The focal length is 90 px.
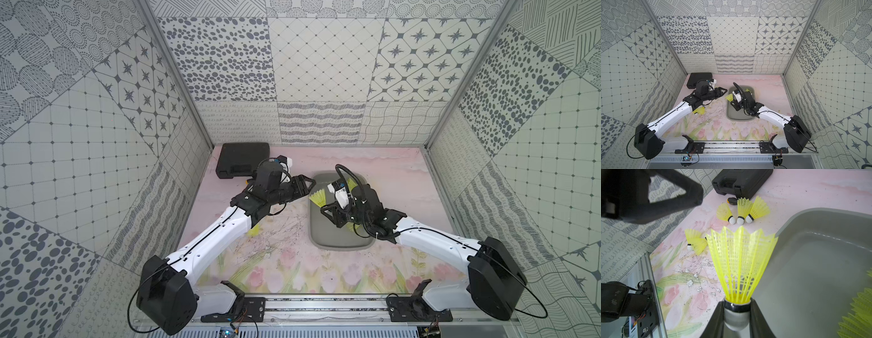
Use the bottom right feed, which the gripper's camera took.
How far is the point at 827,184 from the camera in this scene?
291 millimetres

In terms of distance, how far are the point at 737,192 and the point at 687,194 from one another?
0.34 metres

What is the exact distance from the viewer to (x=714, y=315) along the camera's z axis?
0.240 ft

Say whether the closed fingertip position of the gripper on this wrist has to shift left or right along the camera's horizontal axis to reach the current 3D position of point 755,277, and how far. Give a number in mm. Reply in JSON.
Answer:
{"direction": "right", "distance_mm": 18}

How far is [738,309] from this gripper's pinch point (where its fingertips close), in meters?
0.02

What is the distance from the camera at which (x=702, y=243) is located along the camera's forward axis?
358 millimetres

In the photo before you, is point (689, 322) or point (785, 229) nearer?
point (785, 229)

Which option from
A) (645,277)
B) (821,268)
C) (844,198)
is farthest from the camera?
(645,277)

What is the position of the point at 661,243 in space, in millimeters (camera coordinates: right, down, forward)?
(-403, -40, 516)

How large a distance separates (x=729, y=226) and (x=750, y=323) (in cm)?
32.8

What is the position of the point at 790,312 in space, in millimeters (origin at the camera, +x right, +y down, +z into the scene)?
(112, 116, 192)

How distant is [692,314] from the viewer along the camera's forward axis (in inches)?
10.71

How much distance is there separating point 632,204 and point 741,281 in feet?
0.40

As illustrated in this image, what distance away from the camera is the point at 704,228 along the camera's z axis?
427 millimetres

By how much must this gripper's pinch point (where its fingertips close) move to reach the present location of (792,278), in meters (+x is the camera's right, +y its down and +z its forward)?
(0.130, 0.006, 0.121)

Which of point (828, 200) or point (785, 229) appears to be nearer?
point (785, 229)

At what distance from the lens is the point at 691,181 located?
3.43 inches

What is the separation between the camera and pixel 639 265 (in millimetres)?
493

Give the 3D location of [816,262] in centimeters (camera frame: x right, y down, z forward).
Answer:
(18.2, 2.3, 21.2)

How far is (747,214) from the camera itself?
330mm

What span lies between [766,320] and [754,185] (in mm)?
415

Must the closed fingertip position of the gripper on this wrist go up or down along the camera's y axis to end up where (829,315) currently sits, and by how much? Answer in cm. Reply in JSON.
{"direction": "down", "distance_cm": 5.7}

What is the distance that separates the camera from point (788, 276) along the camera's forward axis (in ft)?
0.73

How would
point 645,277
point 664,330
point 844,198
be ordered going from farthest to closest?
point 645,277 → point 664,330 → point 844,198

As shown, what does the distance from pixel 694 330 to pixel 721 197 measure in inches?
20.53

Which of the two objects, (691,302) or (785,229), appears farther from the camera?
(691,302)

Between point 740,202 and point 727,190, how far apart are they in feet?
0.49
